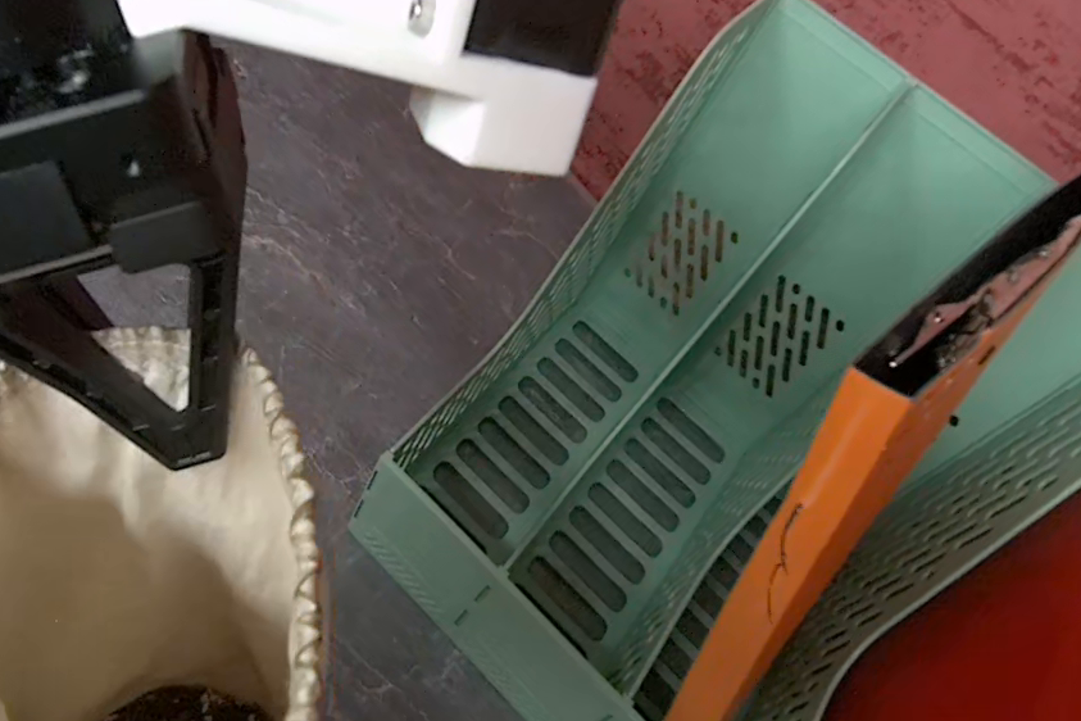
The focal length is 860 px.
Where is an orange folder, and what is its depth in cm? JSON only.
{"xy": [902, 391], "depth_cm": 26.1}
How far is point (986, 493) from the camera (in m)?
0.451
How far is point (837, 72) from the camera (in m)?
0.458
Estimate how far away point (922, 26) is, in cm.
51.4
